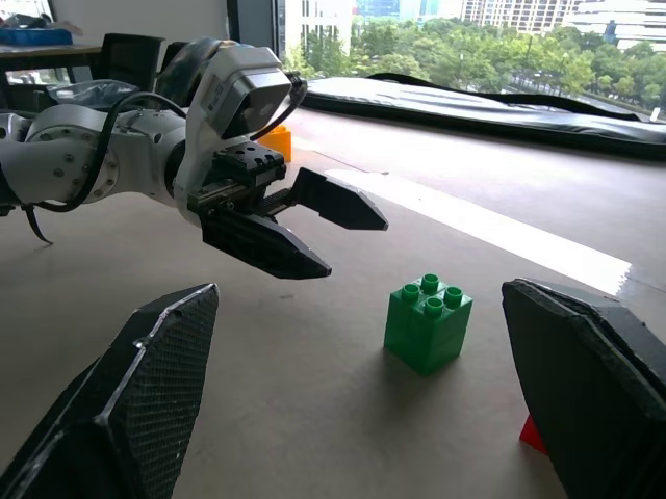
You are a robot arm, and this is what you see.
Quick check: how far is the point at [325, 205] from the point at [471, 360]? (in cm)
13.5
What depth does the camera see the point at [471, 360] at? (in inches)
9.0
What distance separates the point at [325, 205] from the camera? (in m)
0.285
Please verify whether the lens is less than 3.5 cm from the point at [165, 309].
No.
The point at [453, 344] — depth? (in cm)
22.3
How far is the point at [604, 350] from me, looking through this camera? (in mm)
65
